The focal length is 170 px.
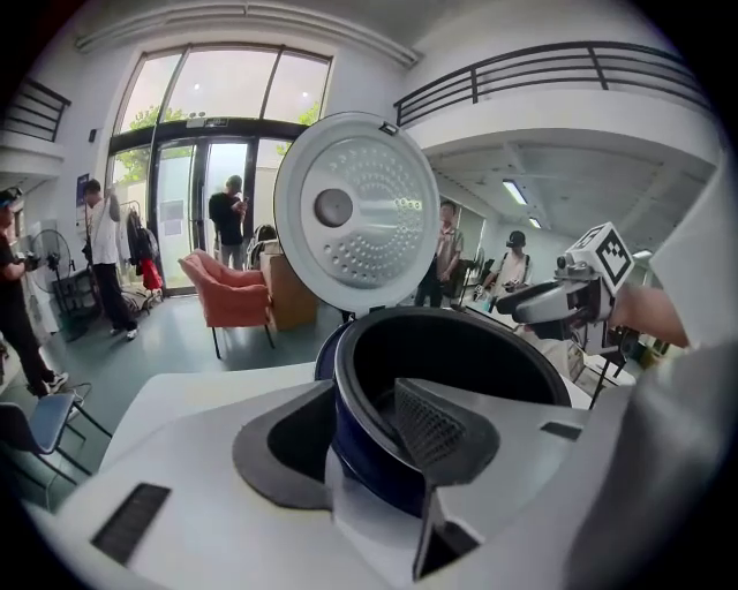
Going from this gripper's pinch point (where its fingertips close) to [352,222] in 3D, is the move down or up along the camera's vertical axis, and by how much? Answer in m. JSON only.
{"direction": "up", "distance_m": 0.133}

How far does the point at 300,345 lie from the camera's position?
5.309ft

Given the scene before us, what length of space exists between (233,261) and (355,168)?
92.18 inches

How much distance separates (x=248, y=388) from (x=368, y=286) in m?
0.395

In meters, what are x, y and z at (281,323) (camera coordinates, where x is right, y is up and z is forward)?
(-0.877, -0.302, 1.755)

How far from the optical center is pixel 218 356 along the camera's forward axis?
1.225 meters

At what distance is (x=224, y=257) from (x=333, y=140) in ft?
7.665

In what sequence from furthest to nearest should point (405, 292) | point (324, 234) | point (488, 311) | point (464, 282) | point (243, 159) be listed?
point (464, 282), point (243, 159), point (488, 311), point (405, 292), point (324, 234)

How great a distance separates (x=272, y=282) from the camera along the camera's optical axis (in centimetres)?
155.8

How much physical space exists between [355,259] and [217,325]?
1541mm

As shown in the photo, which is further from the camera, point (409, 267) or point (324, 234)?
point (409, 267)

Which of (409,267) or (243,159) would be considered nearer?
(409,267)

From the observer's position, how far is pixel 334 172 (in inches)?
6.91

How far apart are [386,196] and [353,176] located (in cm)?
5.8

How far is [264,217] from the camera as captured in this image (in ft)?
7.808

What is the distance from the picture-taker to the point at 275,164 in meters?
2.162

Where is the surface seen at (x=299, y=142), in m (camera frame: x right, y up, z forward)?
(-0.065, 0.154, 0.135)

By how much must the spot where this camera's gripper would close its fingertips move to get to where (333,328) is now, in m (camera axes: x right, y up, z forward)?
(-0.353, -0.338, 1.856)

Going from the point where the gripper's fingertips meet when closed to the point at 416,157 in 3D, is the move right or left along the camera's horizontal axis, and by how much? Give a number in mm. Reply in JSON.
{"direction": "right", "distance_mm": 72}

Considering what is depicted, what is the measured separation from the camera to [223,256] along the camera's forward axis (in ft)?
5.756

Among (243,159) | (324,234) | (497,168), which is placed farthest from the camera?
(497,168)

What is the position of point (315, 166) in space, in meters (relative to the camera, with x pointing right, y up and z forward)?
(-0.052, 0.140, 0.160)

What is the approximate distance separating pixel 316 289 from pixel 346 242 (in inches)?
2.43

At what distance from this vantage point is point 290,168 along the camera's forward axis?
143 millimetres

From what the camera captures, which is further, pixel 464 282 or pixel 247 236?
pixel 464 282

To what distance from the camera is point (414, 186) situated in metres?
0.239

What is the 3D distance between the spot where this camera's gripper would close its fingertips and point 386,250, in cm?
18.5
